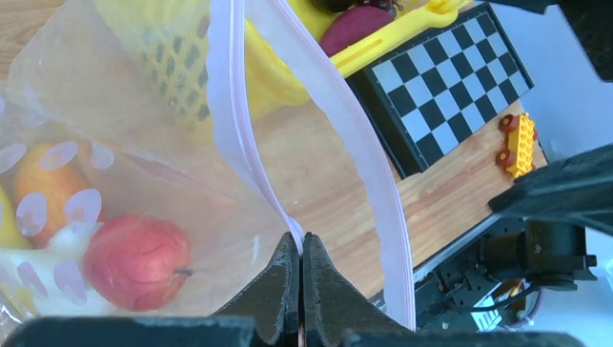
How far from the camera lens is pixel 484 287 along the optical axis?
0.551 meters

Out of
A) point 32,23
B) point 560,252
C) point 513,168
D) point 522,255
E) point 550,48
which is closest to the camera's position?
point 32,23

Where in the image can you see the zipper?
(231,76)

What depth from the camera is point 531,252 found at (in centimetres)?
48.0

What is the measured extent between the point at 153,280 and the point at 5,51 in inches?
10.36

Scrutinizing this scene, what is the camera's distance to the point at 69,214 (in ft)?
1.009

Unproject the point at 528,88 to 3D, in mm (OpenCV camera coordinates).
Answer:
(355, -136, 663)

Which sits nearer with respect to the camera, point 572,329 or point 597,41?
point 597,41

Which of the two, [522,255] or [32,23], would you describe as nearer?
[32,23]

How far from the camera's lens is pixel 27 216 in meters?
0.309

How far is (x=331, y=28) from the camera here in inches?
20.23

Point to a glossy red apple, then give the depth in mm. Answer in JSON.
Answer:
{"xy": [137, 262], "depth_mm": 256}

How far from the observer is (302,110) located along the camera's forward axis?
1.617ft

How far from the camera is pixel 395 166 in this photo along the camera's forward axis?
0.536 m

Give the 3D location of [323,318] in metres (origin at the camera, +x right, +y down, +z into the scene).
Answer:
(0.003, 0.027, 0.076)

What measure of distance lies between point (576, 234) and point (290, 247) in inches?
17.65

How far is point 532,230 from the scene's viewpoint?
0.482 m

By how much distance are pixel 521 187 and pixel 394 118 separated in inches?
16.85

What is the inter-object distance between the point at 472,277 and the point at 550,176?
505 millimetres
